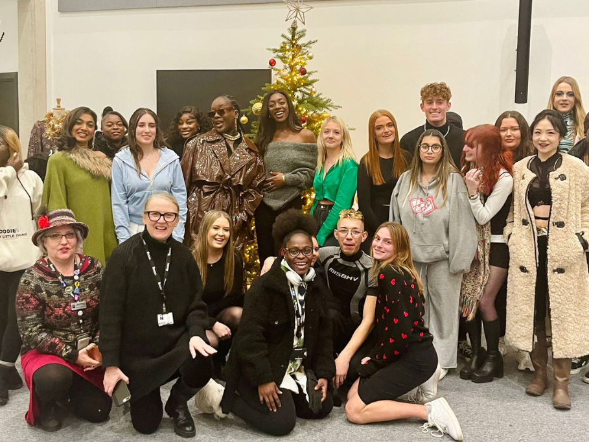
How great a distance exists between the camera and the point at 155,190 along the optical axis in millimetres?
4236

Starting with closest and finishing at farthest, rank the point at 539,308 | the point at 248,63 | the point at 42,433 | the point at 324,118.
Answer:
the point at 42,433
the point at 539,308
the point at 324,118
the point at 248,63

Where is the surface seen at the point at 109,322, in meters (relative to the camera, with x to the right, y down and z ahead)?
(-0.96, 0.52, 3.21)

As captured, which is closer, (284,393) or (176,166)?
(284,393)

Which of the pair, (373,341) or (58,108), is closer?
(373,341)

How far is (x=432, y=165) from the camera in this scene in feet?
13.7

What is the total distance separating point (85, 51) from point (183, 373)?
5921 millimetres

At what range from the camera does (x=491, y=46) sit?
6.78 meters

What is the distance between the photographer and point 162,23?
25.2 feet

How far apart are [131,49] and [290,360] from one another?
5.60 meters

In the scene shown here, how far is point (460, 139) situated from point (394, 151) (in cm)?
55

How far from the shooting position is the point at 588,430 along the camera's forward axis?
3463 mm

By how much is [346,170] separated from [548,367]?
6.86 feet

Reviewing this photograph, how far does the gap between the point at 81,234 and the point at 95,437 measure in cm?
111

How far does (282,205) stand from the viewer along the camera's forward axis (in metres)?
4.75

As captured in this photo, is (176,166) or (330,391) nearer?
(330,391)

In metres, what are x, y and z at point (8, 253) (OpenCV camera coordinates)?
(-1.83, 0.21, 3.98)

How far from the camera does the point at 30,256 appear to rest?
159 inches

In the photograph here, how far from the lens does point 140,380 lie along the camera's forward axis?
128 inches

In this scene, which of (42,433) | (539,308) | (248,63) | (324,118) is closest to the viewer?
(42,433)

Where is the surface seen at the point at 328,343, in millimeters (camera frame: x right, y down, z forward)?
(200, 711, 3595)

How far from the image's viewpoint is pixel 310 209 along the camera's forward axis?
18.0 ft

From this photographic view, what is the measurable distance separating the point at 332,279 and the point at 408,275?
0.61 m
